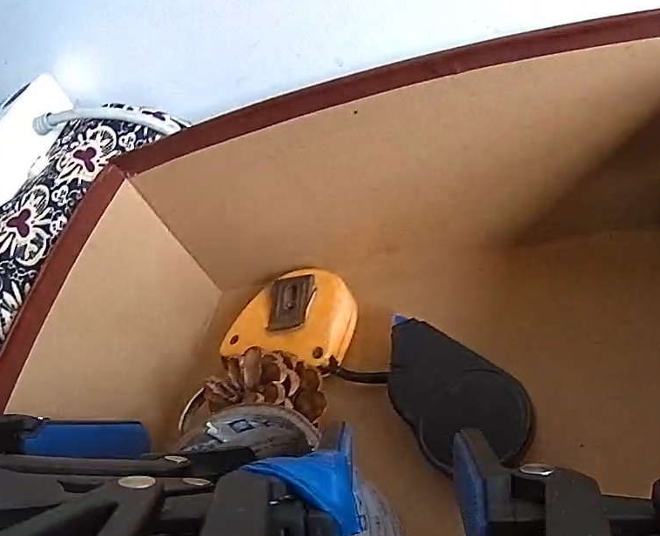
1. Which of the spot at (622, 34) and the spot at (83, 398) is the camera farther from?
spot at (83, 398)
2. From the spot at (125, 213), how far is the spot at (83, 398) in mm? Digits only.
94
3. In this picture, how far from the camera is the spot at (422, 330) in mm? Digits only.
267
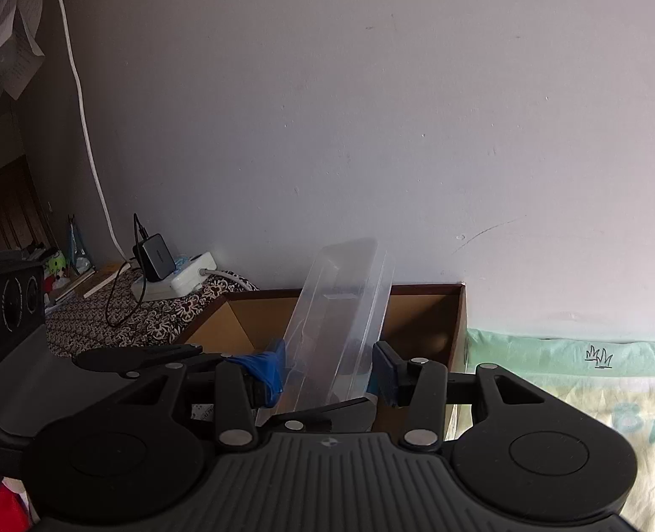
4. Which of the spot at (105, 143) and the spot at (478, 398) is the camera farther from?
spot at (105, 143)
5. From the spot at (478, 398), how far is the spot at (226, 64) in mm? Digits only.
383
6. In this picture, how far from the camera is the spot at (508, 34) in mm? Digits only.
153
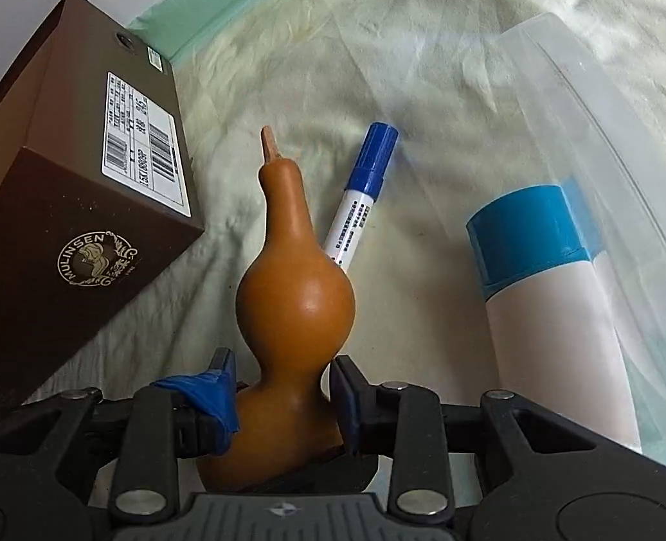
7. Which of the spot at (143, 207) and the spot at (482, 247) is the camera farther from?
spot at (143, 207)
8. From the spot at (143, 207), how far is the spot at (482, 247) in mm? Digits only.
160
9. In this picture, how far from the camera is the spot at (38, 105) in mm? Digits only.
187
